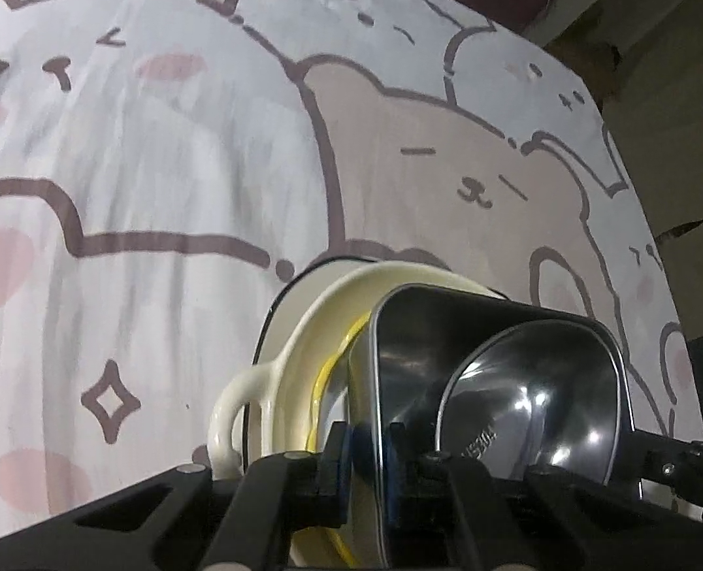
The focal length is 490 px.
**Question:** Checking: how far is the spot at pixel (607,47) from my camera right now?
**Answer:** 2.613 meters.

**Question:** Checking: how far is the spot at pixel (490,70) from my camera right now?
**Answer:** 0.504 meters.

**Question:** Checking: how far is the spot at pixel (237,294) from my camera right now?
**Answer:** 0.255 meters.

